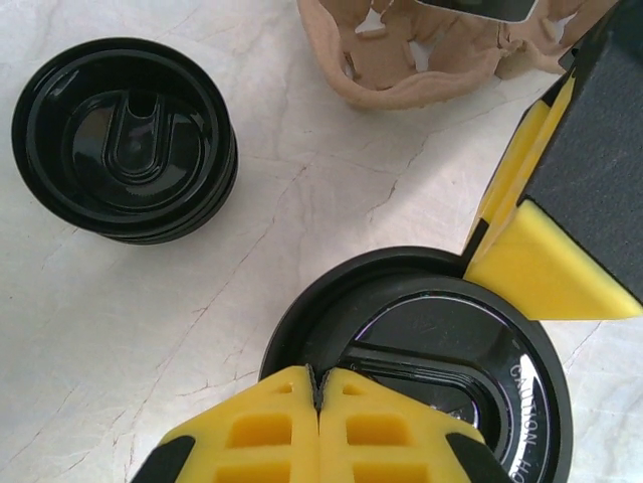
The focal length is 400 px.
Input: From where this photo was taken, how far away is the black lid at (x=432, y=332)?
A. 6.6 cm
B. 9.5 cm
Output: B.
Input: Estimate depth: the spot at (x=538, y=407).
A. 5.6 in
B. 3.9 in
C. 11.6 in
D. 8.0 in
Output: B.
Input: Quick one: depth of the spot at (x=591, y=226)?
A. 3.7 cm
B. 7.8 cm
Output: B.
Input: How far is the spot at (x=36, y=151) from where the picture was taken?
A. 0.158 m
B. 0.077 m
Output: A.
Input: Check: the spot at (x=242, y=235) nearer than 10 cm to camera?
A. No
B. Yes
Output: A.
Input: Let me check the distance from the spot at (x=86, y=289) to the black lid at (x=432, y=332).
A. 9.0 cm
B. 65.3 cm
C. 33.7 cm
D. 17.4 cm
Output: D.
